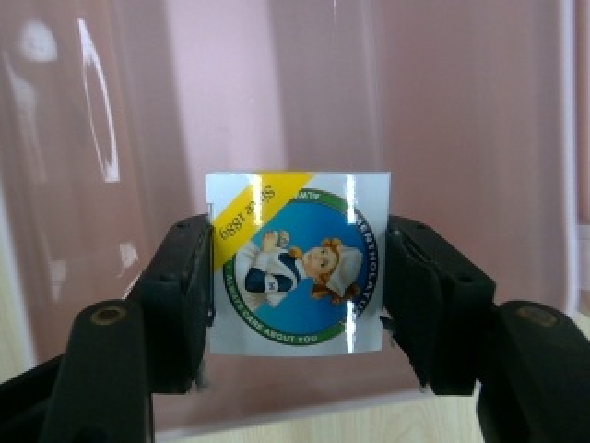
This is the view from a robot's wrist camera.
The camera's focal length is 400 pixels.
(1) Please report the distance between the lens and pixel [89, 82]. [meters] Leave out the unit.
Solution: 0.205
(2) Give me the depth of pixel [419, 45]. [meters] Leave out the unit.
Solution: 0.231
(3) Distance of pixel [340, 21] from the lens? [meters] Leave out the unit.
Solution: 0.222
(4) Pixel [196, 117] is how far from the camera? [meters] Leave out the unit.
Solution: 0.218
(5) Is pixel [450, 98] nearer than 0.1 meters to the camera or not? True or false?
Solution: false
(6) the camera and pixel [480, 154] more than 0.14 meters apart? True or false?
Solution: true
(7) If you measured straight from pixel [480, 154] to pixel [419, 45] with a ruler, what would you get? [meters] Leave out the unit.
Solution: 0.072
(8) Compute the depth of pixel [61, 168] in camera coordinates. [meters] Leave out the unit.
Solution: 0.207
